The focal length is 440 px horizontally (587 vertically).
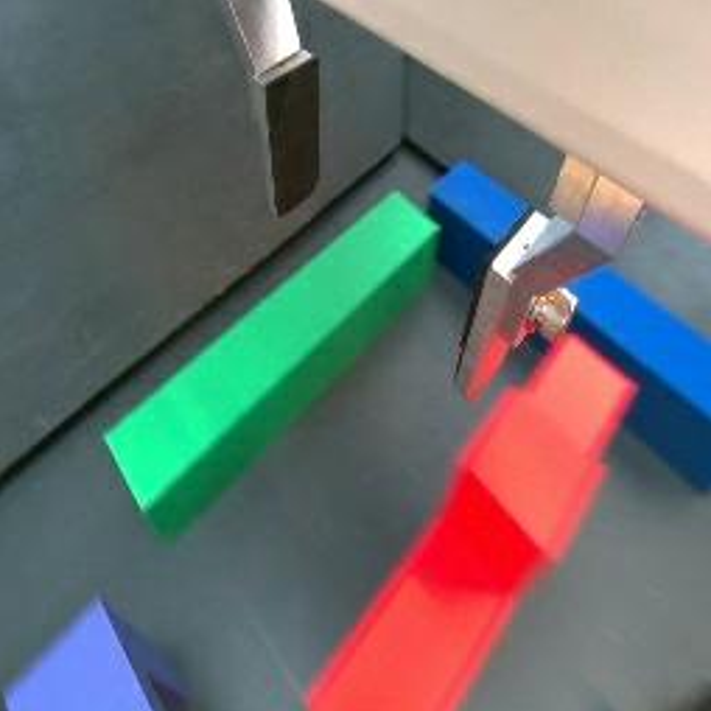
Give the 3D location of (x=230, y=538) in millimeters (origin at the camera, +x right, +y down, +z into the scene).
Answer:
(-62, 68, 216)

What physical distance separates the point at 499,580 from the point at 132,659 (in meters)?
0.120

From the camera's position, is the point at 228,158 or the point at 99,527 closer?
the point at 99,527

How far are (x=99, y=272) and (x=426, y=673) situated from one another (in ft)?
0.726

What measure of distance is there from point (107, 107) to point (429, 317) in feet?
0.682

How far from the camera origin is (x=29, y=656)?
18.9 cm

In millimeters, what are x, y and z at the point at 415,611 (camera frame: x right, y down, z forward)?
(19, 62, 141)

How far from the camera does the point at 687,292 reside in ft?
0.889

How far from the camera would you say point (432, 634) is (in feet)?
0.452

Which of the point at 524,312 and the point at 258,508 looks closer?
the point at 524,312

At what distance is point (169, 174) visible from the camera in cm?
25.6

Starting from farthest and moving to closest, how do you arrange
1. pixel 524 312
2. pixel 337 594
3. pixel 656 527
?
pixel 656 527
pixel 337 594
pixel 524 312

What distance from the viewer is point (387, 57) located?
1.062 ft

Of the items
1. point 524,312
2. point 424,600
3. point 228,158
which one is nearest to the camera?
point 524,312

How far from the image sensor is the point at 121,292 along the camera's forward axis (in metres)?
0.244

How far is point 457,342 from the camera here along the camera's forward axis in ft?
0.903

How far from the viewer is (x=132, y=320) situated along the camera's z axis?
0.248 metres

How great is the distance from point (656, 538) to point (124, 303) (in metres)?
0.300

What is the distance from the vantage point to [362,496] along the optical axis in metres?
0.228

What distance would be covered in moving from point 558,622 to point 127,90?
0.999 feet

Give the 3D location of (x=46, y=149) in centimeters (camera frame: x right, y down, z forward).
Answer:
(-16.0, -8.0, 22.2)

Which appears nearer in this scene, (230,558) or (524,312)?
(524,312)
